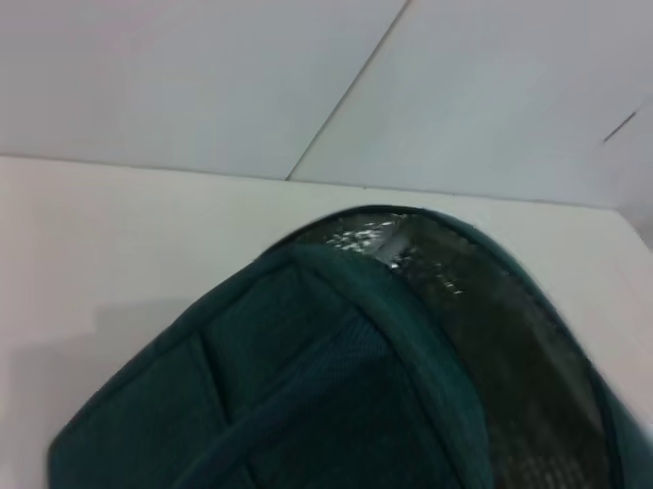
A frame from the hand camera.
Determine whether point (58,283) is positioned at a distance of less than 0.6 metres from the camera. Reply YES or NO. YES
Determine whether point (364,166) is positioned at a distance of less than 0.8 metres from the camera. Reply YES or NO. YES
Determine whether point (38,186) is positioned at a distance of less than 0.5 metres from the camera. Reply YES or NO. YES
Determine whether point (389,56) is positioned at a distance of less than 0.3 metres from the camera. Reply YES or NO. NO
